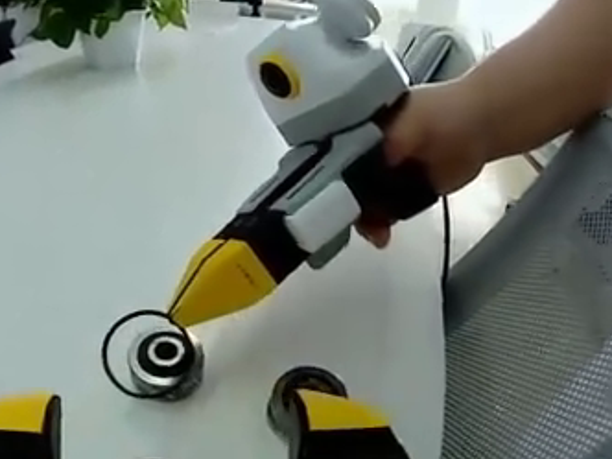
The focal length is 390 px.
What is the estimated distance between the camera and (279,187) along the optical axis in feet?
0.716

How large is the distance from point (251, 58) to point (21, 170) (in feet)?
1.016

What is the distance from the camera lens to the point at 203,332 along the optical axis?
0.230 m

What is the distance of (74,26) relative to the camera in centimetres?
58.7

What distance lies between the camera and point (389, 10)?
4602mm

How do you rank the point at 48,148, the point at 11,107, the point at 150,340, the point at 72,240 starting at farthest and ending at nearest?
the point at 11,107, the point at 48,148, the point at 72,240, the point at 150,340

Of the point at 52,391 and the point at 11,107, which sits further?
the point at 11,107

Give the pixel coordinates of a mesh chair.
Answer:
(603,323)

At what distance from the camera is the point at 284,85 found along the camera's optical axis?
0.202 metres

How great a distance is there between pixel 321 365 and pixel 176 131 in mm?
358

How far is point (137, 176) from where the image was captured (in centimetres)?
36.2

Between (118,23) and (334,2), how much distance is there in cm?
65.7

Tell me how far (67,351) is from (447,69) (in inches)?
33.46

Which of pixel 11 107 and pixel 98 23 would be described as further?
pixel 98 23

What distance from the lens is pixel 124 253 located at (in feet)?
0.888

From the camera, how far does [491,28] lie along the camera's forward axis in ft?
14.192

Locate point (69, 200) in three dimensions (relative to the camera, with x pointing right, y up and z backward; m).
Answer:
(-0.216, 0.027, -0.311)

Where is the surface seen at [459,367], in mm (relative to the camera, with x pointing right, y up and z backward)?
(121, -99, -264)
